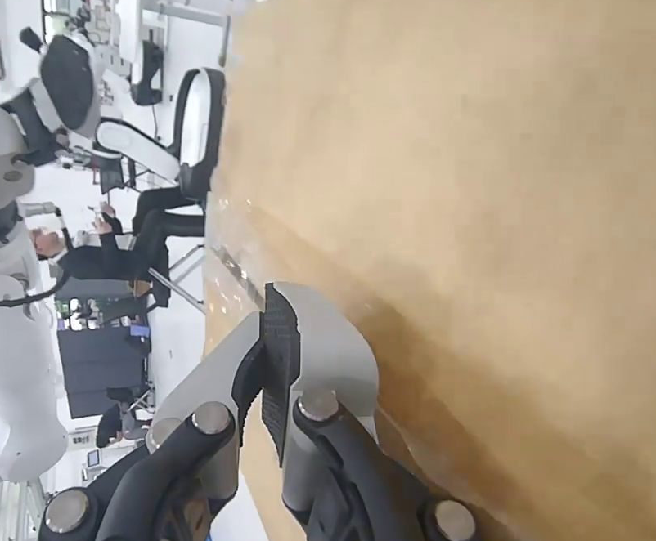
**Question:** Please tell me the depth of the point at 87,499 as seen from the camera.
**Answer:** It's 6 cm away.

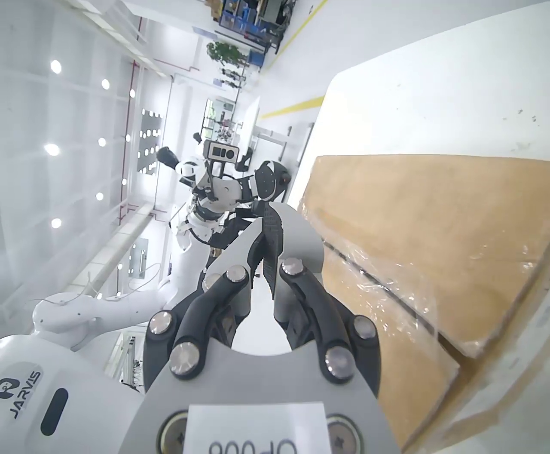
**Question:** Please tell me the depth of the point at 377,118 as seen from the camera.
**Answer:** It's 45 cm away.

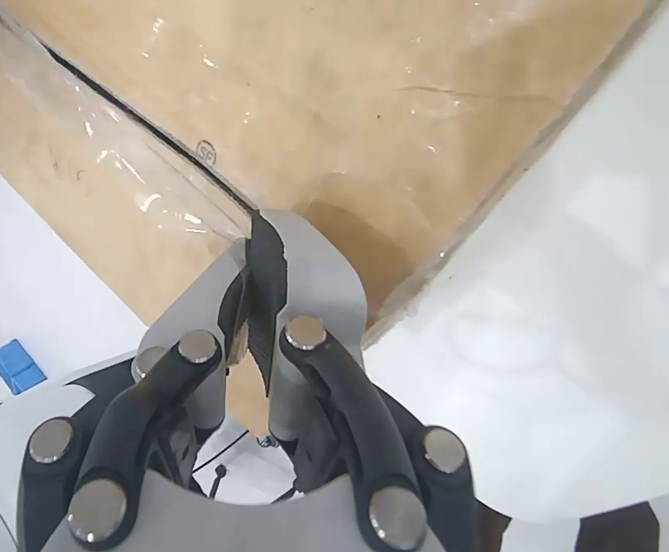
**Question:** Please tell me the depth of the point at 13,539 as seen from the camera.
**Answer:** It's 38 cm away.

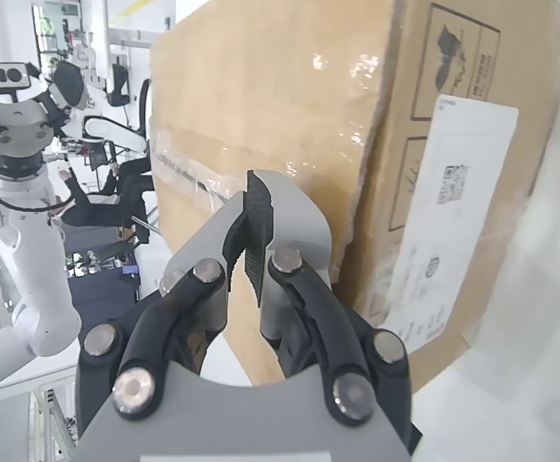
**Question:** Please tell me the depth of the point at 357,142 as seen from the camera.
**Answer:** It's 9 cm away.

